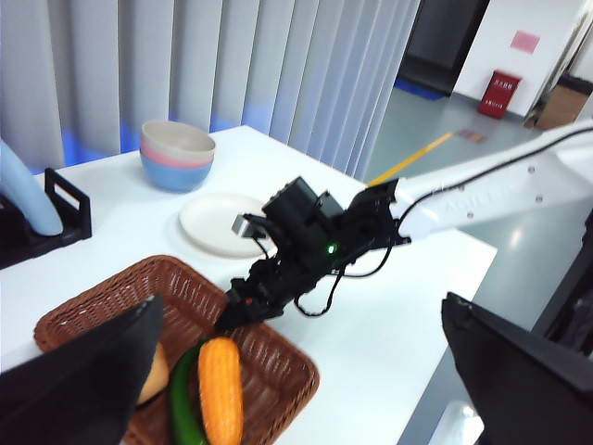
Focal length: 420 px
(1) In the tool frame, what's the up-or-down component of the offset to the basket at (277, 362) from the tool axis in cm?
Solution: 28.0 centimetres down.
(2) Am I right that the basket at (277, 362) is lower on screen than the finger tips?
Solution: Yes.
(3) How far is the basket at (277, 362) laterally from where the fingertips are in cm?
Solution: 3.3 centimetres to the left.
